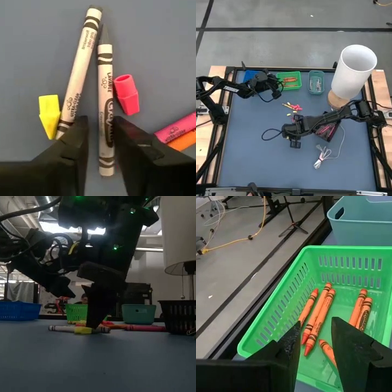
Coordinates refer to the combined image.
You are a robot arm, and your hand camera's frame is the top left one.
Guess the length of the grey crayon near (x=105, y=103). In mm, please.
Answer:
About 85 mm
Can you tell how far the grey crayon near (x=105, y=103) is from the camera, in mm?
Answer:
About 100 mm
